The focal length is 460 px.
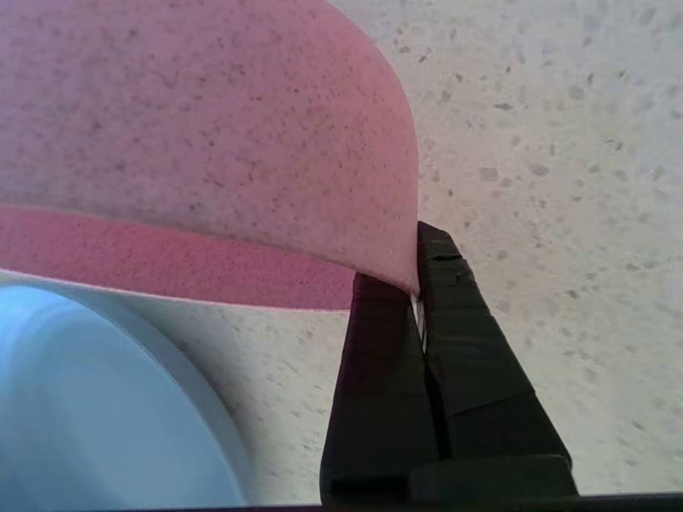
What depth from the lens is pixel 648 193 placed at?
0.406 ft

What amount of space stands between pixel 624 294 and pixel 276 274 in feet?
0.374

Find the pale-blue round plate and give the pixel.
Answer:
(85, 406)

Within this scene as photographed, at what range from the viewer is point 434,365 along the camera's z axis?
8.4 centimetres

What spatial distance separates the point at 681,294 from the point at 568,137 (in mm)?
55

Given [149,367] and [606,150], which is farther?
[149,367]

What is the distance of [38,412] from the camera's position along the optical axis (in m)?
0.280

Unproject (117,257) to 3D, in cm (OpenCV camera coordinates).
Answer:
(-7.7, 0.1, 16.3)

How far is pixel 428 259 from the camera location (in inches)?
4.49

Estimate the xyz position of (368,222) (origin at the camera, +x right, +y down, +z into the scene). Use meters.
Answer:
(0.005, -0.006, 0.088)

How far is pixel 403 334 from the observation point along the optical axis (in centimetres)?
9.2

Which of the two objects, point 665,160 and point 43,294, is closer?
point 665,160

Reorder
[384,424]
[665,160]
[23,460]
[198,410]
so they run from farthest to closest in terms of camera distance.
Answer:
[23,460] → [198,410] → [665,160] → [384,424]

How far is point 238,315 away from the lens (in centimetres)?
20.4

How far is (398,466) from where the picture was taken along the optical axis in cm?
6.6

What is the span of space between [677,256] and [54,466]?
1.108 feet

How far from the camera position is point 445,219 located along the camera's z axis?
0.152m

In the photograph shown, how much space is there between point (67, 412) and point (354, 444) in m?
0.272

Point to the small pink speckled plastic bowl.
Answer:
(183, 134)
